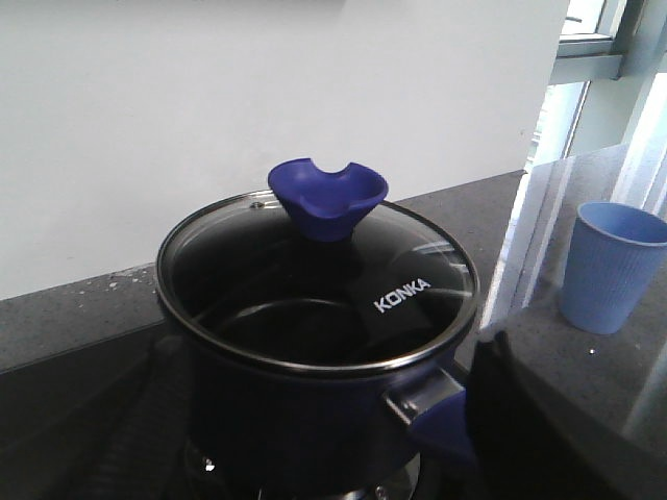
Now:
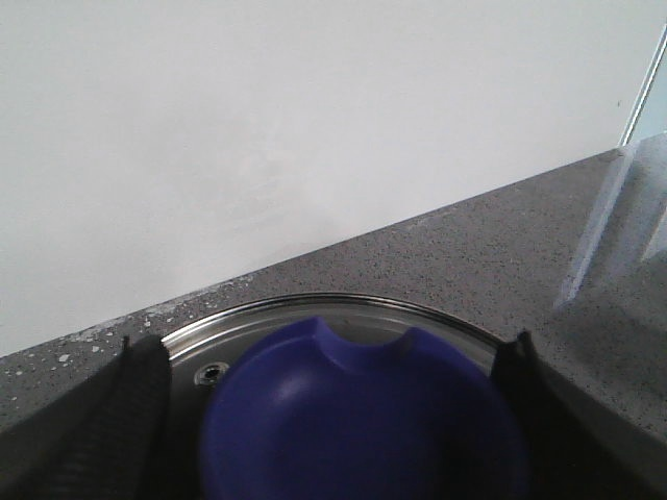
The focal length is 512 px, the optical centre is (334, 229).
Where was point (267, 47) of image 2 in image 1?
[263, 73]
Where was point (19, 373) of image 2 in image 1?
[82, 292]
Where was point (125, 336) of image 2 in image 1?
[156, 274]
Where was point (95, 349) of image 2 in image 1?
[135, 280]
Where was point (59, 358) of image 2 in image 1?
[110, 285]
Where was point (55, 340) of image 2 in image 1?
[105, 275]
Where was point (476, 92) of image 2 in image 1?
[409, 115]
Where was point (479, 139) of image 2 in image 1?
[413, 150]
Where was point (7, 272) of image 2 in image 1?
[81, 217]
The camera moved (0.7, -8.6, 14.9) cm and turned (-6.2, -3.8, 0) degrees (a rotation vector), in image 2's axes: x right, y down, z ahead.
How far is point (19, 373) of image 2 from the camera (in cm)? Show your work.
Match in image 1: (82, 292)
Lens distortion: small
Without the rotation = (82, 292) rotated by (6.2, 3.8, 0) degrees = (125, 235)
Shift in y = 235 − 373 = -138 px
Pixels from centre = 235 − 229 = 6 px
Depth = (focal length × move down − pixels from centre × move ahead) / shift = (512 × (-8.6) − 6 × 14.9) / (-138) = (-4403.2 − 89.4) / (-138) = -4492.6 / (-138) = 32.6 cm
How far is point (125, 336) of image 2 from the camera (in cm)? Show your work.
Match in image 1: (156, 274)
Lens distortion: small
Without the rotation = (156, 274) rotated by (6.2, 3.8, 0) degrees = (194, 218)
Shift in y = 218 − 336 = -118 px
Pixels from centre = 218 − 229 = -11 px
Depth = (focal length × move down − pixels from centre × move ahead) / shift = (512 × (-8.6) − (-11) × 14.9) / (-118) = (-4403.2 − (-163.9)) / (-118) = -4239.3 / (-118) = 35.9 cm
